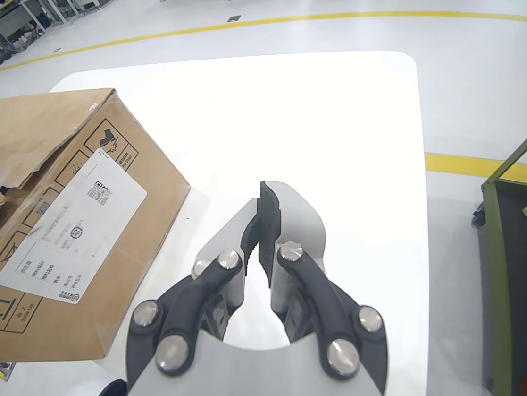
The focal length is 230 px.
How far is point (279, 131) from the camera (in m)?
0.362
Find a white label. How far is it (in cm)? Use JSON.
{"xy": [64, 224], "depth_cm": 18.8}
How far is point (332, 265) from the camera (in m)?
0.243
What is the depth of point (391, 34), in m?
1.537
